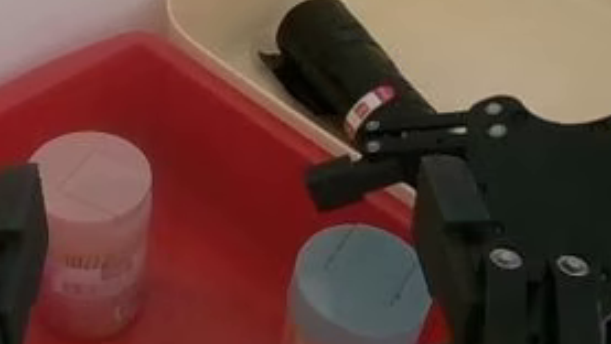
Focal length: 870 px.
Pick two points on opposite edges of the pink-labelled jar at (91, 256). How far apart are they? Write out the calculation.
Physical size ~ 9.1 cm
Opposite edges: (91, 133), (91, 338)
Size in pixels = 338 - 133 = 205 px
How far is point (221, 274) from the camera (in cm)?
42.3
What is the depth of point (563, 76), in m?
0.588
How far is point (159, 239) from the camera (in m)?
0.435
